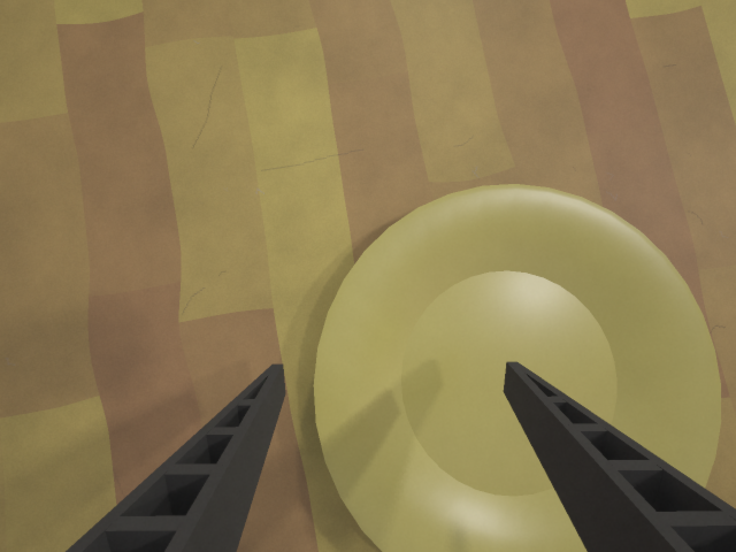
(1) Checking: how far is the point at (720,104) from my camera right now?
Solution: I'd estimate 0.209 meters.
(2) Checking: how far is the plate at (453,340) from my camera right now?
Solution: I'd estimate 0.184 meters.
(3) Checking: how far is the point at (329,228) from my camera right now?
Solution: I'd estimate 0.192 meters.
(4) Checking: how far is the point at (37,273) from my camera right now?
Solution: I'd estimate 0.182 meters.
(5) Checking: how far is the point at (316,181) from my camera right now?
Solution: I'd estimate 0.194 meters.
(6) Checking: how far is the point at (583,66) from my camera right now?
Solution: I'd estimate 0.208 meters.
